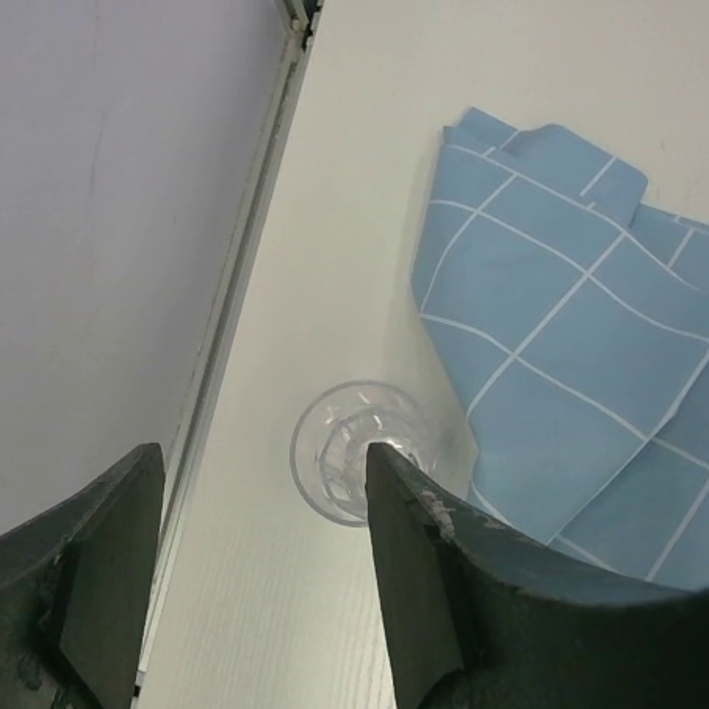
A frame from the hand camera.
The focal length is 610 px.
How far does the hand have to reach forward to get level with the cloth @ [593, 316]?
about 0.18 metres
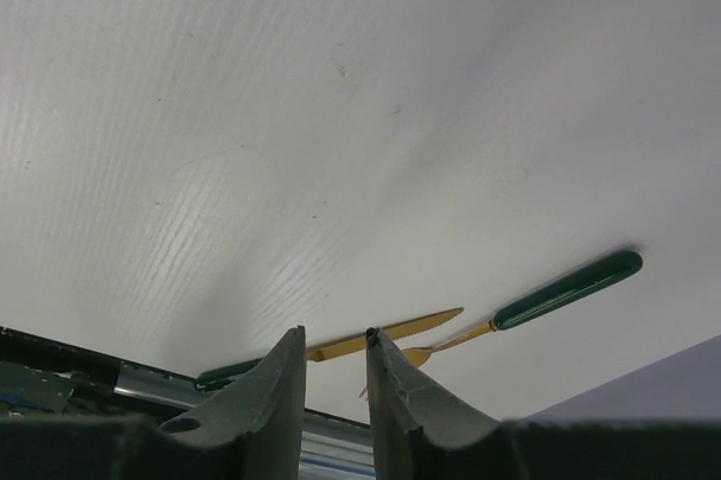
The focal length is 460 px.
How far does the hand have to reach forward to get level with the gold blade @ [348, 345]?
about 0.08 metres
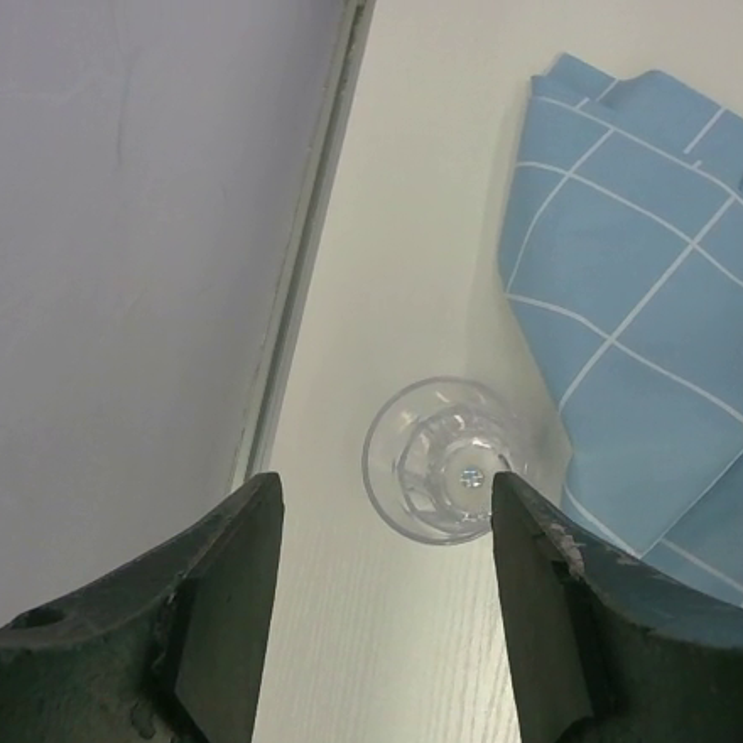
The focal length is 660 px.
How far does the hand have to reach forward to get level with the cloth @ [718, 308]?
about 0.18 metres
